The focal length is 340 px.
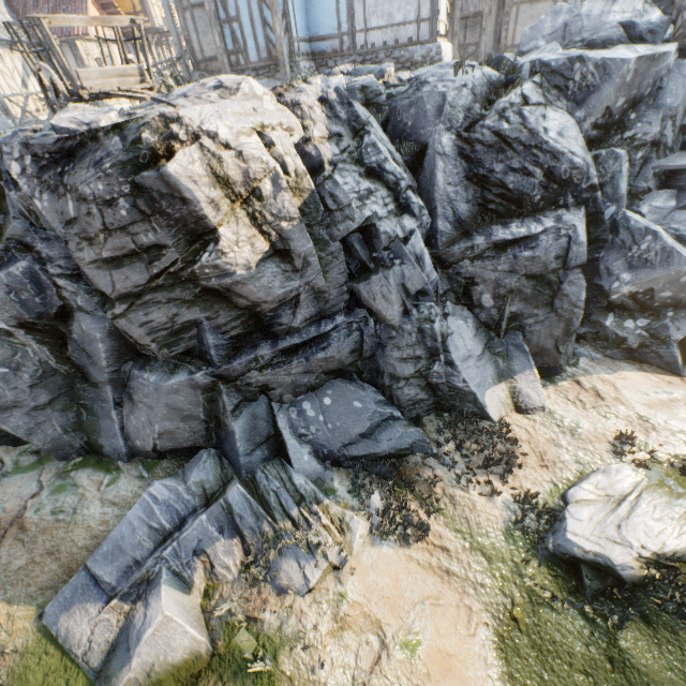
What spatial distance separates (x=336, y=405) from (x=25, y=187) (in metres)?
7.23

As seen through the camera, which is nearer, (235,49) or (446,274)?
(446,274)

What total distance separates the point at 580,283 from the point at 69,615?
13623 mm

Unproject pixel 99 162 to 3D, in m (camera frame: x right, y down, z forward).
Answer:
(-3.81, -2.82, 5.36)

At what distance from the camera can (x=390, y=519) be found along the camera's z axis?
24.2 feet

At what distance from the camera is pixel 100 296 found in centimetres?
666

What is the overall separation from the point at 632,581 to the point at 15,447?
1462 cm

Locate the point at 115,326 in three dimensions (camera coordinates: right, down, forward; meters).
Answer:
(-4.65, -0.34, 7.00)

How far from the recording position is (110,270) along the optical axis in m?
6.13

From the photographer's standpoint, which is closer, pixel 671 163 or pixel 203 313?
pixel 203 313

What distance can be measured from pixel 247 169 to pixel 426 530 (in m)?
7.88

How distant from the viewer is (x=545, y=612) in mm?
6523

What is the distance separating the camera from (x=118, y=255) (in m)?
6.04

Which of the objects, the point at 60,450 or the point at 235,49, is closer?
the point at 60,450

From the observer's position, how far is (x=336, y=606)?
246 inches

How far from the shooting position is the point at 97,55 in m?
19.0

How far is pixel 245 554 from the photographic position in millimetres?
7074

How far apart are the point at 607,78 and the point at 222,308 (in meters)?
11.8

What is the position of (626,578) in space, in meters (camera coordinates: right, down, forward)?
(5.48, 4.55, 6.63)

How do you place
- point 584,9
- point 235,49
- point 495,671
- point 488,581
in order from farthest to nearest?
point 235,49, point 584,9, point 488,581, point 495,671

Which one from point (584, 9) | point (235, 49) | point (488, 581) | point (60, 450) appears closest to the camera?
point (488, 581)

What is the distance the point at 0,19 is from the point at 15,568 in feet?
81.2

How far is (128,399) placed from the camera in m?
7.69
